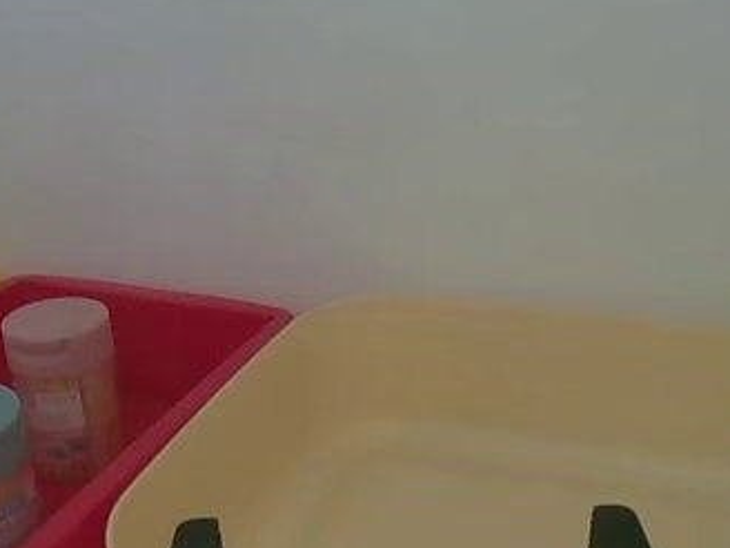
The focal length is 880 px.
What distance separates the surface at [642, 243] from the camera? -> Estimated at 41.2 centimeters.
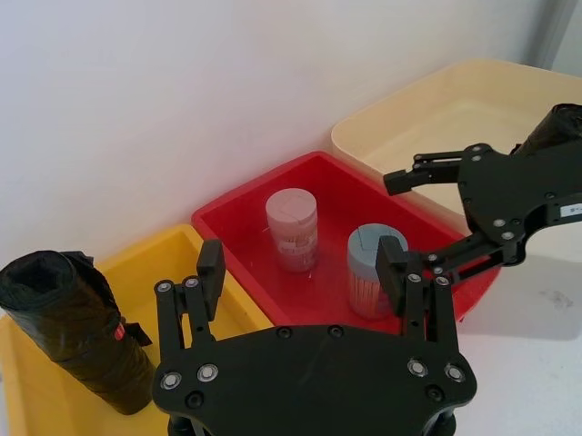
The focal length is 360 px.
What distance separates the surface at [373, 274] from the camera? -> Estimated at 28.8 centimeters.
